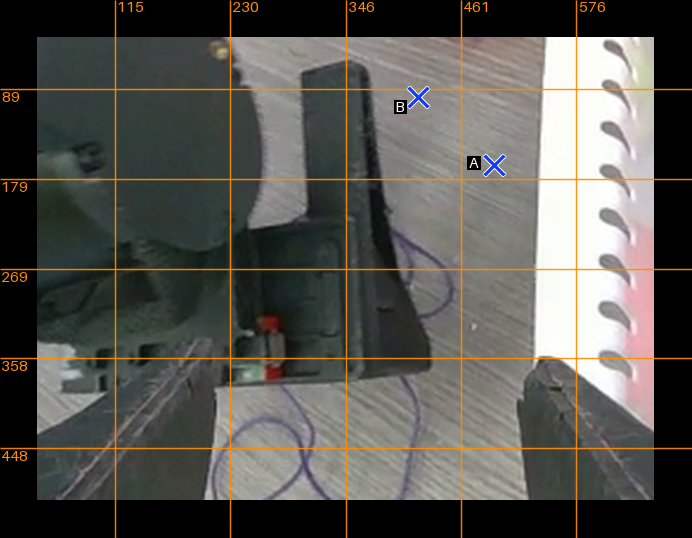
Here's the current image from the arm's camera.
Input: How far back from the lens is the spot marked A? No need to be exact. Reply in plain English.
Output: Its depth is about 0.40 m.
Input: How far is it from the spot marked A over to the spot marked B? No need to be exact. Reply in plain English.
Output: Around 0.05 m.
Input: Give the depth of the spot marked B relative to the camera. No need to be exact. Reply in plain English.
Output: I'd estimate 0.43 m.
